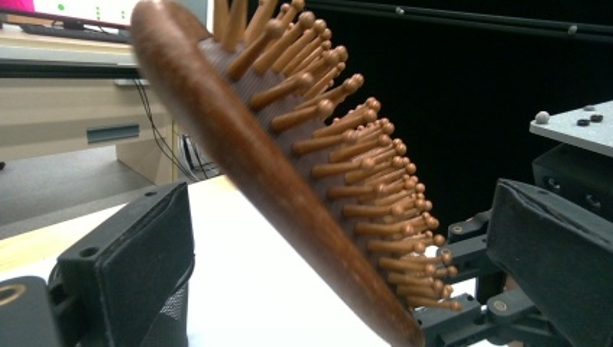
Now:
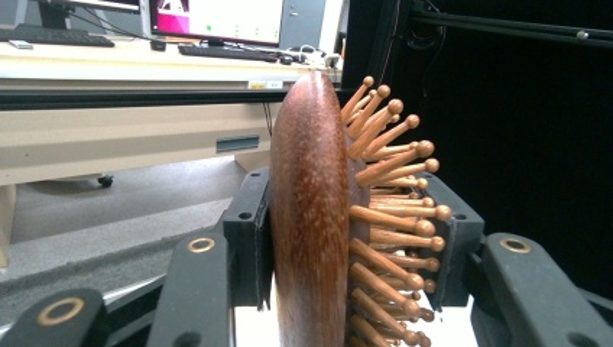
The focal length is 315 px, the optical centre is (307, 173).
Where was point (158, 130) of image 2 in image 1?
[4, 119]
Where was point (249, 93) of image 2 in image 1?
[117, 68]
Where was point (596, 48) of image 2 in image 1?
[412, 22]
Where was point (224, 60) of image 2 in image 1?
[83, 40]
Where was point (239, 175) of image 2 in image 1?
[123, 174]
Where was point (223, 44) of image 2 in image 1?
[83, 27]
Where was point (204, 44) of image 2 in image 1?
[58, 26]
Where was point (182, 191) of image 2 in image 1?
[52, 195]
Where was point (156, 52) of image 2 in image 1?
out of view
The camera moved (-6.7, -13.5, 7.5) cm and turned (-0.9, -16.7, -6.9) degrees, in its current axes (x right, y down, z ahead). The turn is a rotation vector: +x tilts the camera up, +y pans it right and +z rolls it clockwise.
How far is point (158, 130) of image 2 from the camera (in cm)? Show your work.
Match in image 1: (4, 119)
Lens distortion: small
With the camera's turn undone = (4, 119) rotated by (0.9, 16.7, 6.9) degrees = (151, 100)
Parallax in y = 100 - 130 = -30 px
Pixels from centre = 100 - 173 = -73 px
Depth = (focal length · move down - pixels from centre · move ahead) / parallax = (315 · (-13.5) - (-73) · 7.5) / (-30) = (-4252.5 - (-547.5)) / (-30) = -3705 / (-30) = 123.5 cm
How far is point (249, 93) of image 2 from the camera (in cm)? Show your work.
Match in image 1: (117, 68)
Lens distortion: small
With the camera's turn undone = (117, 68) rotated by (0.9, 16.7, 6.9) degrees = (237, 60)
Parallax in y = 60 - 93 = -33 px
Pixels from centre = 60 - 173 = -113 px
Depth = (focal length · move down - pixels from centre · move ahead) / parallax = (315 · (-13.5) - (-113) · 7.5) / (-33) = (-4252.5 - (-847.5)) / (-33) = -3405 / (-33) = 103.2 cm
